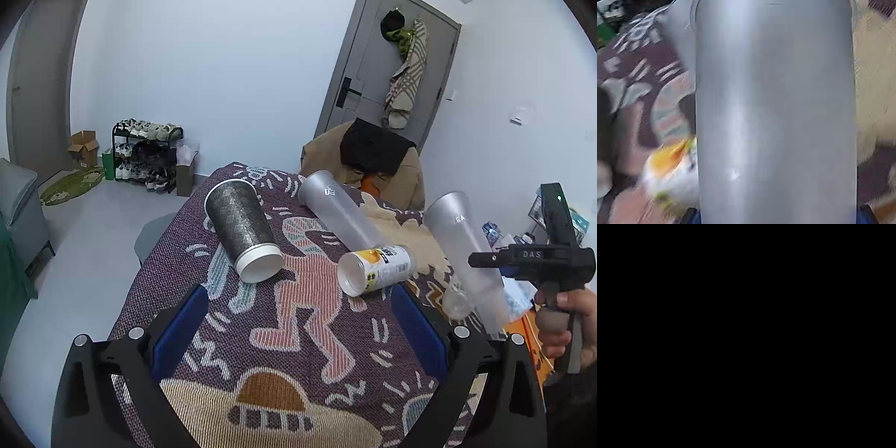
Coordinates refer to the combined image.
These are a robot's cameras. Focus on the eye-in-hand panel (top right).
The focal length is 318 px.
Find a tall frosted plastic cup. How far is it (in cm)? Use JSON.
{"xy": [774, 148], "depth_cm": 10.1}
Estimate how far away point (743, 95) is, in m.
0.106
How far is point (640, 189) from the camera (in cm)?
32.1
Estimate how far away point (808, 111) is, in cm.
10.5
